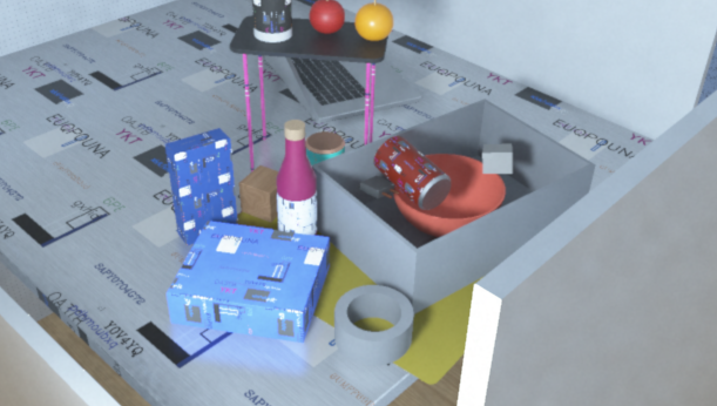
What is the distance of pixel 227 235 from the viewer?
1.23 m

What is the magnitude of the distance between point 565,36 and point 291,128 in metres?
0.74

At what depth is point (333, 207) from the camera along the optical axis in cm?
126.5

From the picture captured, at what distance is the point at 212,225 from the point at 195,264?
9.1 centimetres

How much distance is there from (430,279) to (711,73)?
1.68m

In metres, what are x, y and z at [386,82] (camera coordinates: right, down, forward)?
(0.060, -0.258, 1.728)

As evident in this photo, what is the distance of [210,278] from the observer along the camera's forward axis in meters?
1.16

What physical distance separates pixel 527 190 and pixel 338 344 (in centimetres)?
50.3

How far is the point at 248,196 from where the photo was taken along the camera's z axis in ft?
4.42

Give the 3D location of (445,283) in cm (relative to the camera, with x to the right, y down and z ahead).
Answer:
(12.9, 11.9, 119.9)

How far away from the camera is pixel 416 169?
123.5 cm

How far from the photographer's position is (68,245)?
51.14 inches

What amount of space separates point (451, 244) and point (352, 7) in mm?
1055

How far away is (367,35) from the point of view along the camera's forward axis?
4.356 ft

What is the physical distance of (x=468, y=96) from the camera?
5.617 ft

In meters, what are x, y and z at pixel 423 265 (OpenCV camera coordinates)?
(0.091, 0.089, 1.139)

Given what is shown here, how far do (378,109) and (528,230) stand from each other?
1.649 feet

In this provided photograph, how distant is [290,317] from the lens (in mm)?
1113
